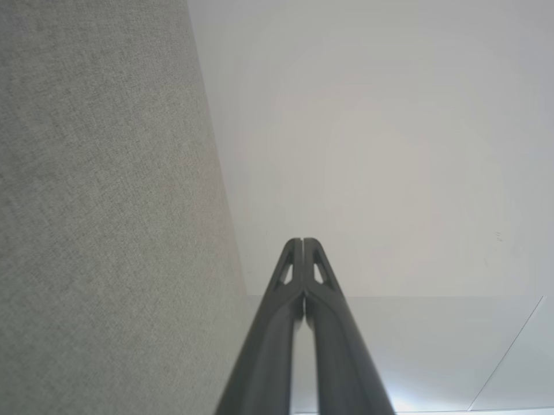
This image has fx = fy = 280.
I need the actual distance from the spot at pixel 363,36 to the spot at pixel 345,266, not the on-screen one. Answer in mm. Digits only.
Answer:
530
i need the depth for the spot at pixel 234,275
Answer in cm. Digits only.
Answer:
46.3
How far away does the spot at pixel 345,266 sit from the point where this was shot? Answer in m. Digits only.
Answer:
0.738
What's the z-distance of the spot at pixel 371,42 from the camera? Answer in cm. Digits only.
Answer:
44.9
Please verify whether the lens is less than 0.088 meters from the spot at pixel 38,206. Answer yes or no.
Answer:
no
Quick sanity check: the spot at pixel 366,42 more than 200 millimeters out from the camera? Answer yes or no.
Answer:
yes
